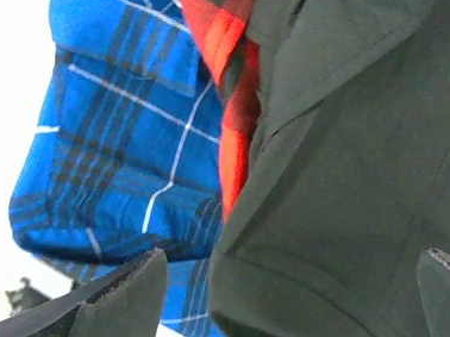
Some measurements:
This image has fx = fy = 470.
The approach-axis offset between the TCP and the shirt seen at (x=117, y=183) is fifteen centimetres.
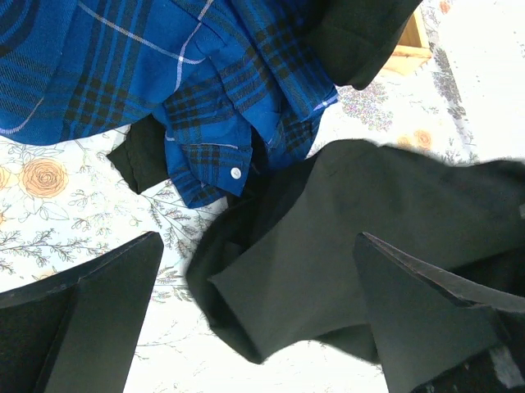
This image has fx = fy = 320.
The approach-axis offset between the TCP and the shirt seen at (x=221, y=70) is fifteen centimetres.
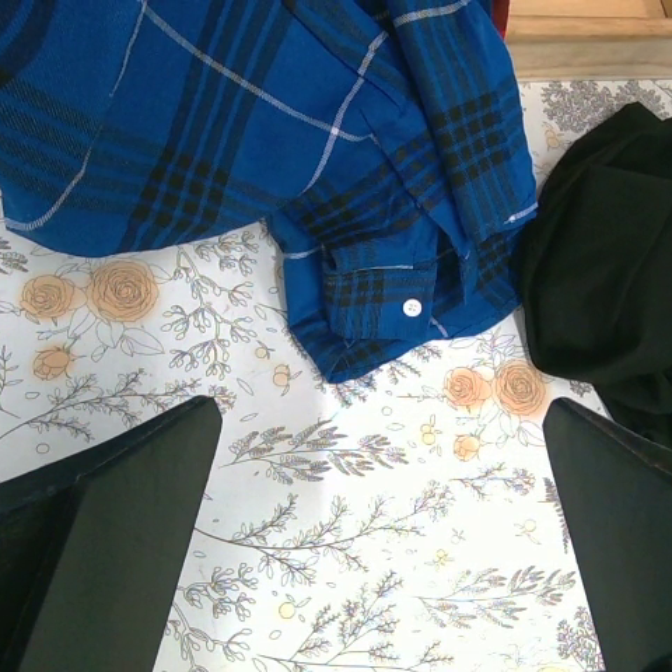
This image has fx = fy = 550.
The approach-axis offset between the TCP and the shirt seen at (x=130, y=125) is twelve centimetres.
